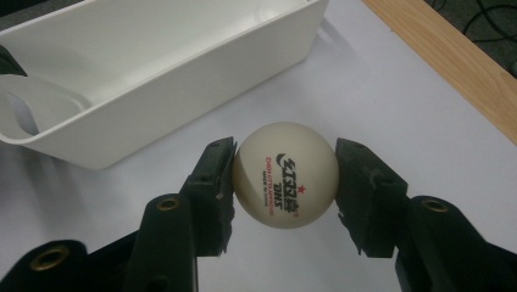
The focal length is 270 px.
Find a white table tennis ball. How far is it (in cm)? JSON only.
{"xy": [285, 169], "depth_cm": 8.7}
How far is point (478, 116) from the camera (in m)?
0.288
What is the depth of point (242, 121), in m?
0.279
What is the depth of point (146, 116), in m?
0.219
